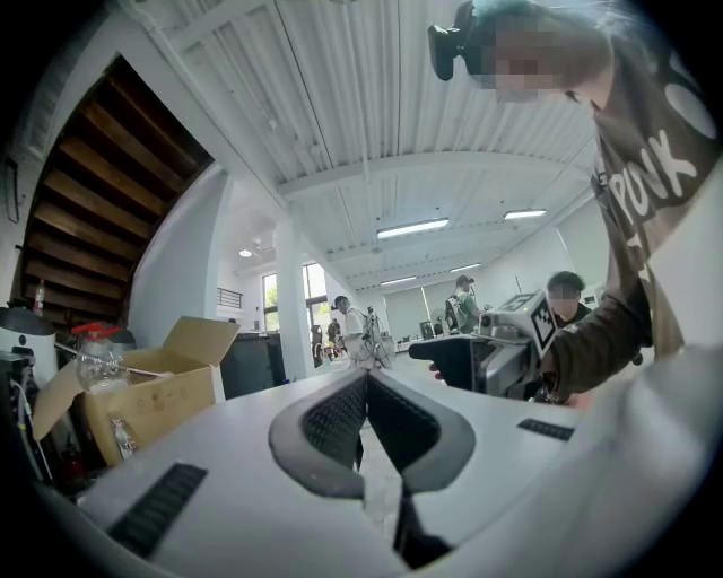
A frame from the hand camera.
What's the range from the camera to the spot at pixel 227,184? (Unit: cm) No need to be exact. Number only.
112
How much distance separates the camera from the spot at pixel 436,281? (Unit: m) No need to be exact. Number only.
4.38
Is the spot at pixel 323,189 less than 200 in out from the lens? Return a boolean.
true
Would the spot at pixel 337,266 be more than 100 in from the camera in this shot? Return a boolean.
true
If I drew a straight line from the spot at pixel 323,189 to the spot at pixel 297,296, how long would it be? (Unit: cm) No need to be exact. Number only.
122
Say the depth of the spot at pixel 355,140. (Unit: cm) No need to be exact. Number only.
139
